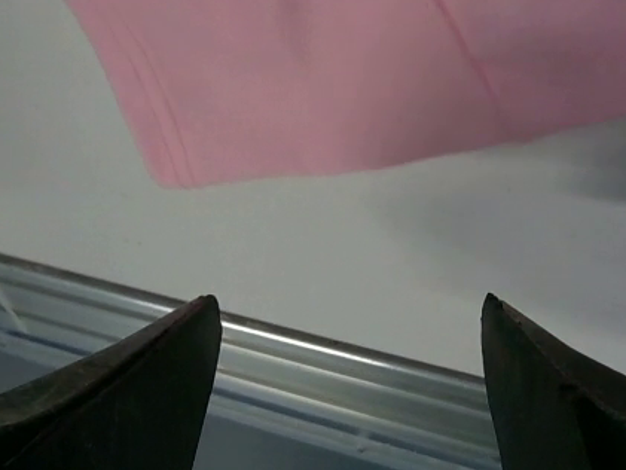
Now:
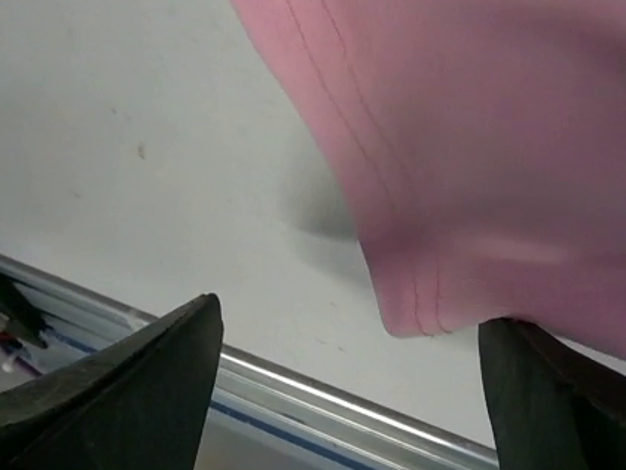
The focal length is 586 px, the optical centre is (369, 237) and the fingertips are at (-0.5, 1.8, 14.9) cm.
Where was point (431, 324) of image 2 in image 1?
[185, 176]
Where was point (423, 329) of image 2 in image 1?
[180, 180]
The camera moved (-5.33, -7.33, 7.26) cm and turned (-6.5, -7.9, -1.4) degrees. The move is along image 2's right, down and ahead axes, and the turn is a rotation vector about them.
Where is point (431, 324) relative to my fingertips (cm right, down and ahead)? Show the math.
Match in image 1: (185, 176)
Lens distortion: small
Corrected for the turn = (185, 176) rotated by (6.5, 7.9, 1.4) degrees = (270, 107)
Shift in y = 107 - 324 = -217 px
Pixels from centre = 107 - 237 = -130 px
Depth = (focal length * move down - pixels from centre * move ahead) / shift = (586 * (-7.33) - (-130) * 7.26) / (-217) = (-4295.38 - (-943.8)) / (-217) = -3351.58 / (-217) = 15.4 cm
Right of the camera = (x - centre x) * depth / focal length = (431 - 369) * 15.4 / 586 = 1.6 cm
Down from the camera = (y - centre y) * depth / focal length = (324 - 237) * 15.4 / 586 = 2.3 cm
Offset = (right, down, depth) - fingertips = (1.6, 2.3, 15.4) - (-0.5, 1.8, 14.9) = (2.1, 0.5, 0.5) cm
Between the fingers? maybe
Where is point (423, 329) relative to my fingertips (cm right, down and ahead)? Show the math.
Match in image 1: (180, 180)
Lens distortion: small
Corrected for the turn = (180, 180) rotated by (6.5, 7.9, 1.4) degrees = (266, 111)
Shift in y = 111 - 329 = -218 px
Pixels from centre = 111 - 237 = -126 px
Depth = (focal length * move down - pixels from centre * move ahead) / shift = (586 * (-7.33) - (-126) * 7.26) / (-218) = (-4295.38 - (-914.76)) / (-218) = -3380.62 / (-218) = 15.5 cm
Right of the camera = (x - centre x) * depth / focal length = (423 - 369) * 15.5 / 586 = 1.4 cm
Down from the camera = (y - centre y) * depth / focal length = (329 - 237) * 15.5 / 586 = 2.4 cm
Offset = (right, down, depth) - fingertips = (1.4, 2.4, 15.5) - (-0.5, 1.8, 14.9) = (1.9, 0.6, 0.6) cm
Between the fingers? yes
